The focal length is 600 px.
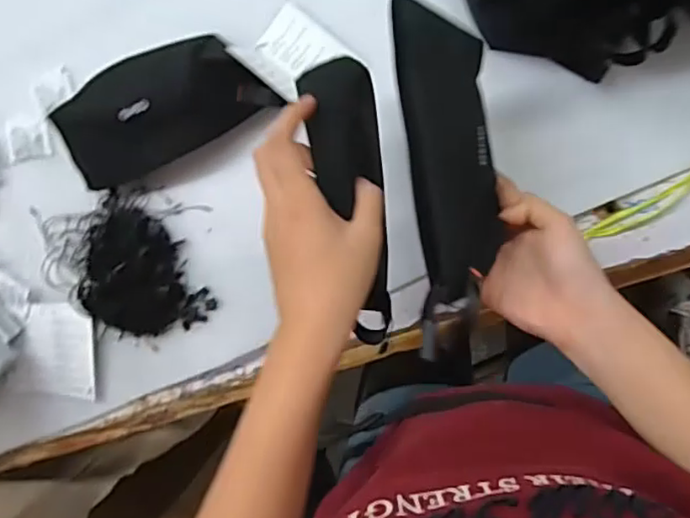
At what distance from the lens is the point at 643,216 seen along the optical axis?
492mm

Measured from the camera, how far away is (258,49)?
0.54m

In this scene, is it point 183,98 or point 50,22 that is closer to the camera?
point 183,98

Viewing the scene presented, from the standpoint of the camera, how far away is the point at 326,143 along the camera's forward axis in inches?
16.03

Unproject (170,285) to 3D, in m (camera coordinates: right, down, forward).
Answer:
(-0.158, 0.020, 0.607)

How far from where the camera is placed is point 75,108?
1.824 ft

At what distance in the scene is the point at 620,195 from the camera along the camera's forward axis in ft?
1.62

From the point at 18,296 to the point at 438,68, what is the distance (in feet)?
1.65

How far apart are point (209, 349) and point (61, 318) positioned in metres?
0.15

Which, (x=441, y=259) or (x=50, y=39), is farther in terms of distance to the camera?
(x=50, y=39)

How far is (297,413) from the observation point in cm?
37.1

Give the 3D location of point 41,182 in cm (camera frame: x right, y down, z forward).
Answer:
(-28.5, -7.9, 63.2)

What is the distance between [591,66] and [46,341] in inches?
23.02

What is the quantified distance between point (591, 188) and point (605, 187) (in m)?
0.01

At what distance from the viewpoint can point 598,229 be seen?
505 millimetres

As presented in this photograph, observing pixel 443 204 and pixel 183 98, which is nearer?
pixel 443 204

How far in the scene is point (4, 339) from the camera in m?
0.66

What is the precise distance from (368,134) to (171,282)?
260 millimetres

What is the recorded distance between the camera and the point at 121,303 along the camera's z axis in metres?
0.62

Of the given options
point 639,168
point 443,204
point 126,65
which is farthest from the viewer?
point 126,65

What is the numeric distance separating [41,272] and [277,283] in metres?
0.35

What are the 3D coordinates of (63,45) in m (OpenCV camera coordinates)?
(-0.260, -0.204, 0.596)

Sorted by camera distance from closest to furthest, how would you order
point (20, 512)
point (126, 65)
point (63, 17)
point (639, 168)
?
point (639, 168)
point (126, 65)
point (63, 17)
point (20, 512)
